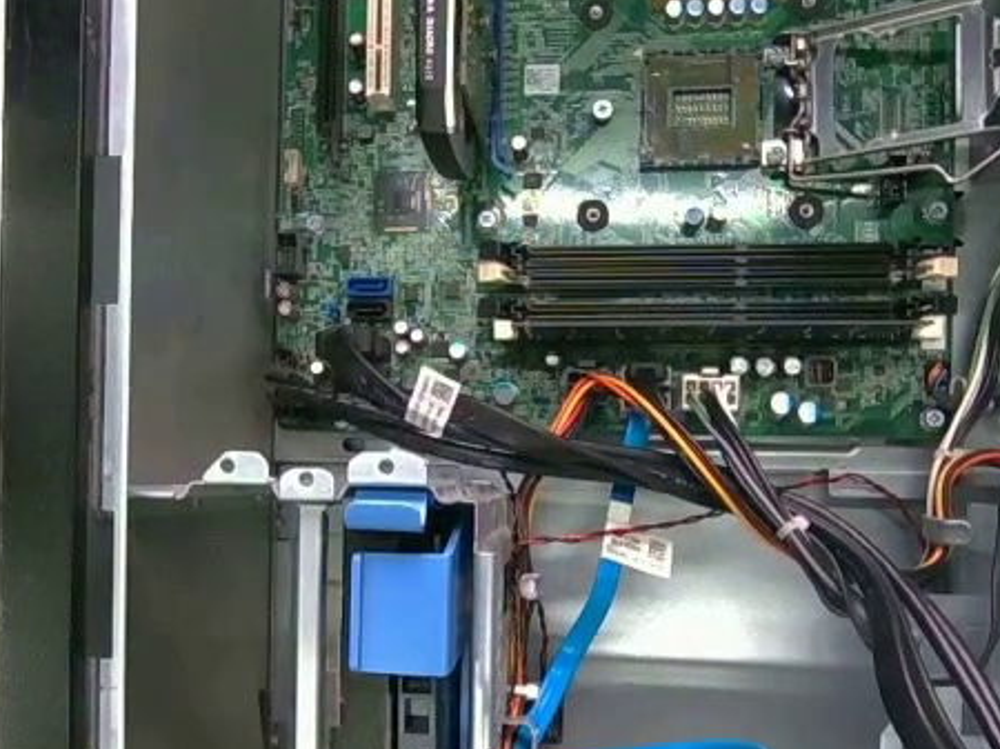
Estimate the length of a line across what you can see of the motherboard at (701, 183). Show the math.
Physical span ≈ 24.7 cm
Opposite edges: (281, 183), (958, 183)
Apparent span = 958 - 281 = 677 px
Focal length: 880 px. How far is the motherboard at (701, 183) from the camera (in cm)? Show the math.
Depth = focal length · physical span / apparent span = 880 · 24.7 / 677 = 32.1 cm
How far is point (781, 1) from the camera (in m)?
0.316
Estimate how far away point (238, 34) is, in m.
0.297
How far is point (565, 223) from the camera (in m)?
0.328
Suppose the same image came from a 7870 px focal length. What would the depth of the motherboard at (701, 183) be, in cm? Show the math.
Depth = focal length · physical span / apparent span = 7870 · 24.7 / 677 = 287.1 cm
